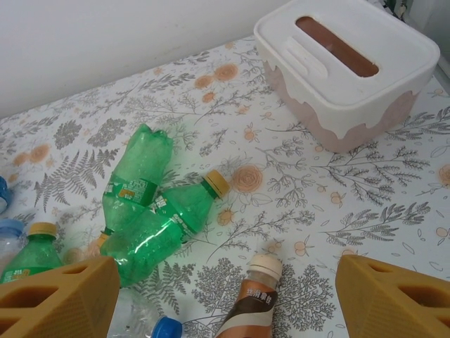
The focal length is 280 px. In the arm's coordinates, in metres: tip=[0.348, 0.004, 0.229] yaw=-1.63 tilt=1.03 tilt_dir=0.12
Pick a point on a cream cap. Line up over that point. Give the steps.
Cream cap: pixel (266, 265)
Spot straight below the gripper: (289, 312)
Offset right in the picture: about -0.014 m
Offset up in the picture: about 0.038 m
Picture right, in the arm's axes = (cos(yaw), sin(yaw)) = (cos(-1.63), sin(-1.63)) = (-0.059, -0.998)
Picture up, in the arm's axes = (-sin(yaw), cos(yaw)) = (0.998, -0.059)
Move = offset right * picture right + offset up * picture up = -0.014 * (-0.059, -0.998) + 0.038 * (0.998, -0.059) = (0.039, 0.012) m
New position = tip + move = (0.348, 0.004) + (0.039, 0.012) = (0.387, 0.016) m
Distance to move = sqrt(0.039^2 + 0.012^2) = 0.041 m
Lined up before the move (within 0.02 m)? 0.041 >= 0.02, so no
